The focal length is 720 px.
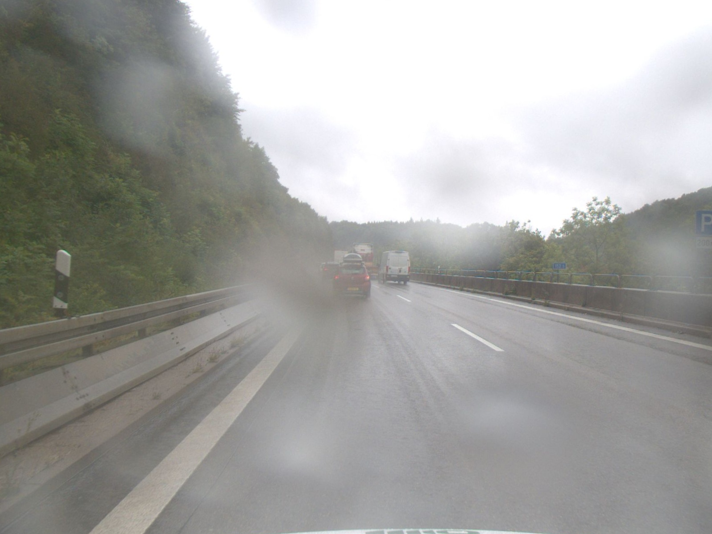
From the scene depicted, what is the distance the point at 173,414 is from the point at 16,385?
1.50 m

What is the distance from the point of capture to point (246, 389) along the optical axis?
29.6 ft

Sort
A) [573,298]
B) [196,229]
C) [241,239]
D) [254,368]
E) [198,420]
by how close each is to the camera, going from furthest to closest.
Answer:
[241,239] → [196,229] → [573,298] → [254,368] → [198,420]

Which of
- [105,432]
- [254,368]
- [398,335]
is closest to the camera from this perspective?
[105,432]

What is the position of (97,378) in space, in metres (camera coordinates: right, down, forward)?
(-2.57, 1.06, 7.30)

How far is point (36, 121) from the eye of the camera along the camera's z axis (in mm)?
19660

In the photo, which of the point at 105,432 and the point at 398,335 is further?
the point at 398,335

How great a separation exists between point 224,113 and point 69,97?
179 ft

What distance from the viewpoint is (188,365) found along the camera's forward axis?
1022cm

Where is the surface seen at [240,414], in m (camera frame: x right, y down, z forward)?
(-1.18, 1.43, 7.43)

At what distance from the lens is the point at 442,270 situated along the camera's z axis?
57.6 m

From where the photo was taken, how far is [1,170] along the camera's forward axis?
1523 centimetres

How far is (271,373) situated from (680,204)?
1246 cm

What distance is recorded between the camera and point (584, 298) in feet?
83.3

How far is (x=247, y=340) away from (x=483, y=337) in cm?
505

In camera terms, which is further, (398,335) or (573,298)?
(573,298)

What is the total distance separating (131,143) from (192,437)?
88.4 ft

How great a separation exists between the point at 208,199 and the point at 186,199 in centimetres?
988

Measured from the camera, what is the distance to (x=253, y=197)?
6437cm

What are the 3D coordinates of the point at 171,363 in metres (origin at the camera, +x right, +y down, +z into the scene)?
(-2.53, 1.26, 9.98)

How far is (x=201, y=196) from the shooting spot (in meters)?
40.6

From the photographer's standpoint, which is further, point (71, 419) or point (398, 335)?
point (398, 335)

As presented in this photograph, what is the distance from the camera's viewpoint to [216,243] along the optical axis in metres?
37.2
